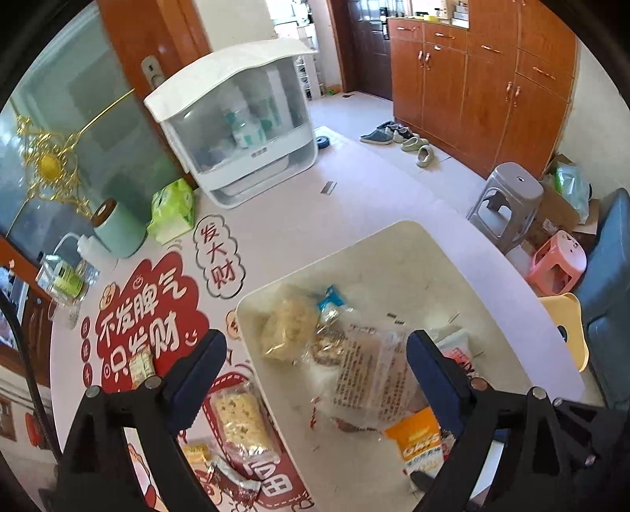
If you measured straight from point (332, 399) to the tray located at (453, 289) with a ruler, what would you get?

179 mm.

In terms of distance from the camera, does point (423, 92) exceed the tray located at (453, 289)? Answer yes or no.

Yes.

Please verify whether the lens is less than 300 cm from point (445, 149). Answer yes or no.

Yes.

